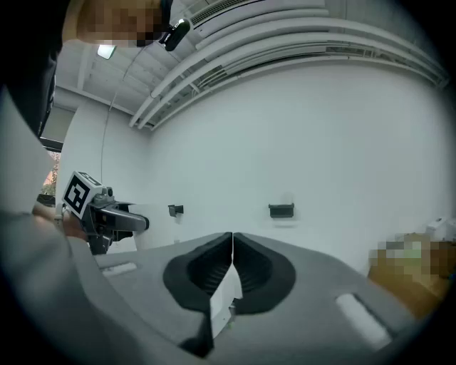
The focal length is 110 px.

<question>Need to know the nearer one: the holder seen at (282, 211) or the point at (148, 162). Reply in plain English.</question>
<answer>The holder seen at (282, 211) is nearer.</answer>
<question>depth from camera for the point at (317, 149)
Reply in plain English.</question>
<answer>0.661 m, roughly.</answer>
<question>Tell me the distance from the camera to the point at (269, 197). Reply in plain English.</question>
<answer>Somewhere near 0.801 m.</answer>
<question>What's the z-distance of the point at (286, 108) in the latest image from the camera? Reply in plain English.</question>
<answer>Close to 0.798 m.</answer>
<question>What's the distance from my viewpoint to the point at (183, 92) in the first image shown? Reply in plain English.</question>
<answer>Roughly 1.478 m from the viewpoint.</answer>
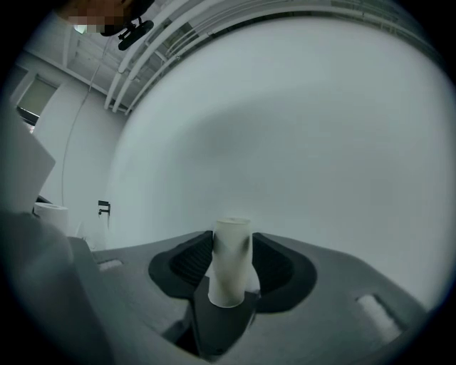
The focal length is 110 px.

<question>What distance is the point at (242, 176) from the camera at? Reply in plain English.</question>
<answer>The point at (242, 176) sits about 0.133 m away.</answer>
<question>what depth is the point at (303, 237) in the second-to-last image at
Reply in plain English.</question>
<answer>Somewhere near 0.645 m.</answer>
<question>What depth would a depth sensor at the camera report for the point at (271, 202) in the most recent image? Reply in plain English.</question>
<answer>Estimated at 0.110 m.</answer>
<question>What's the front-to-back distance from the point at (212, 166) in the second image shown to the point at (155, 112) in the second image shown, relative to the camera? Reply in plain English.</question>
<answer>by 0.251 m</answer>
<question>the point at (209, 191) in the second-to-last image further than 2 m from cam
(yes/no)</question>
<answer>No.</answer>
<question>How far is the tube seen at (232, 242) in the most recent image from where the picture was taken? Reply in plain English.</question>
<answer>It's roughly 0.097 m from the lens.</answer>
